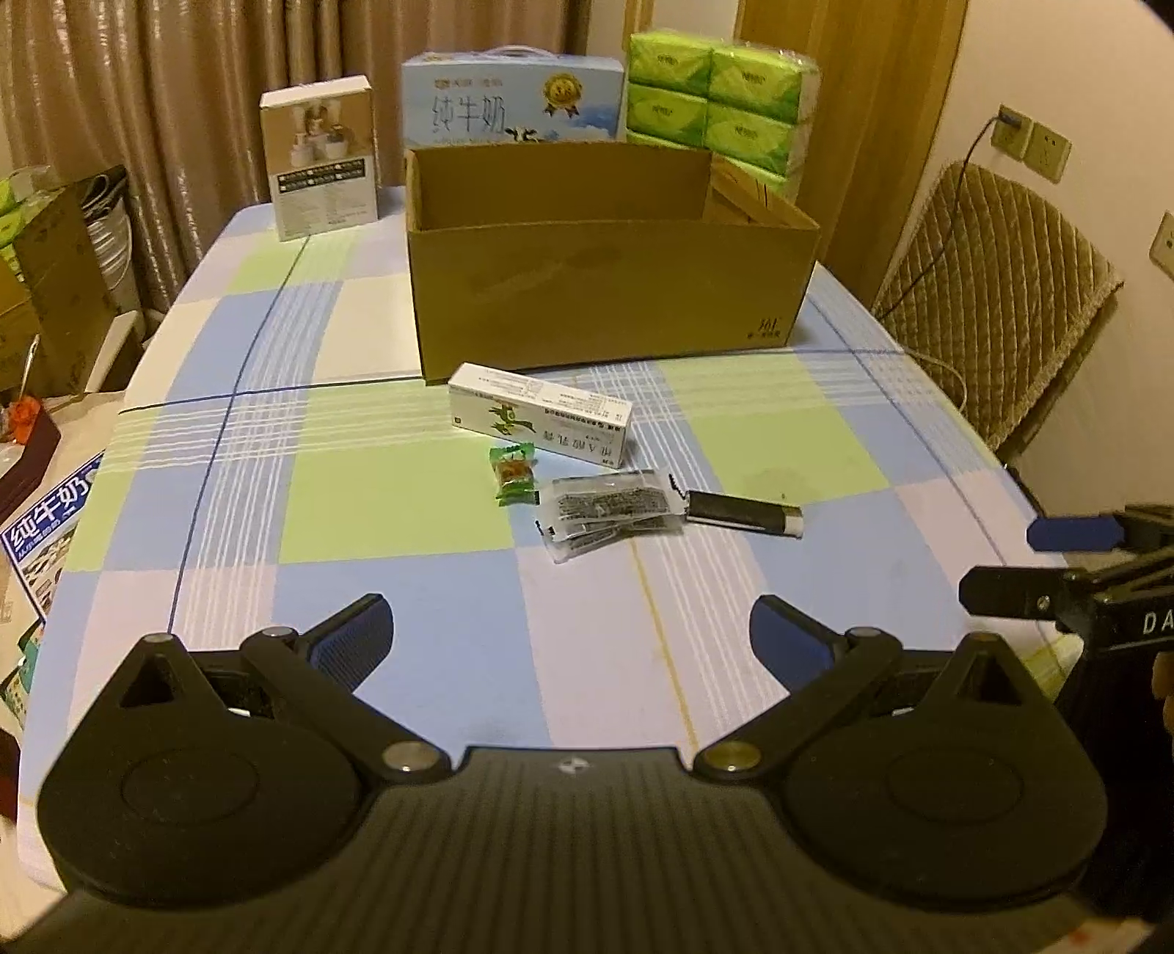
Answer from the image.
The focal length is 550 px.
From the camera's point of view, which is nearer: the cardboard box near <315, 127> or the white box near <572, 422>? the white box
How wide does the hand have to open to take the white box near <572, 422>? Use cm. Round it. 4 cm
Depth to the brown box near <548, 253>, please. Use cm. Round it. 36 cm
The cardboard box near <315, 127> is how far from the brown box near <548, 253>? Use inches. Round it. 15 in
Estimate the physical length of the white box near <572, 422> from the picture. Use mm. 125 mm
